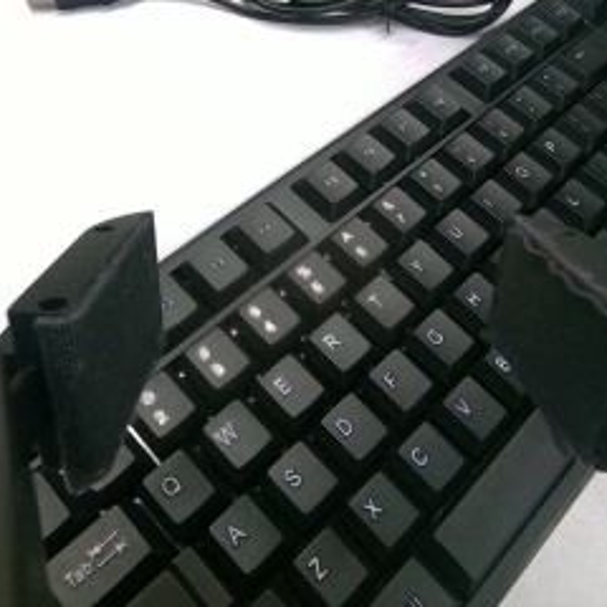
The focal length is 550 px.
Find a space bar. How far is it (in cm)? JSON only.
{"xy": [471, 537], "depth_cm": 13.4}
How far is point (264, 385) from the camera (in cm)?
14.5
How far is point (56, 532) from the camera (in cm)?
12.6
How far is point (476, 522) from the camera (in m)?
0.136
